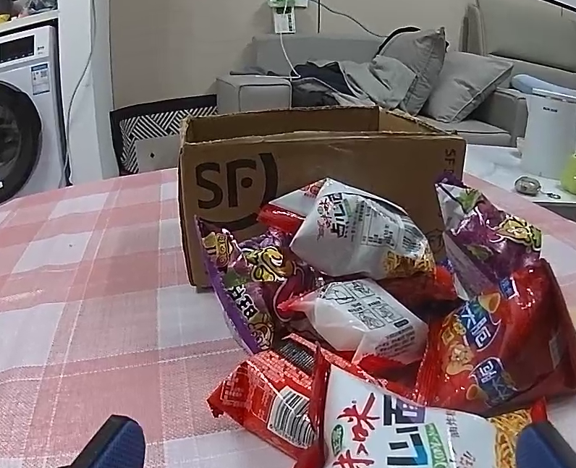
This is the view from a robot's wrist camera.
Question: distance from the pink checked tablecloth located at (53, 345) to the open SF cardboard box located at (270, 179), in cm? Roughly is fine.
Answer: 20

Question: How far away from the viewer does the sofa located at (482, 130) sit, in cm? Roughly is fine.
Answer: 203

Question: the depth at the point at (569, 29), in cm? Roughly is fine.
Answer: 272

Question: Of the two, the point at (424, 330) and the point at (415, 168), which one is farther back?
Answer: point at (415, 168)

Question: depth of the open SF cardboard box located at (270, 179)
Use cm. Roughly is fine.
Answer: 32

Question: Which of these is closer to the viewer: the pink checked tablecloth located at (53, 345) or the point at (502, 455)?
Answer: point at (502, 455)

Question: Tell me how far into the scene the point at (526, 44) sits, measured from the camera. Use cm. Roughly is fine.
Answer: 269

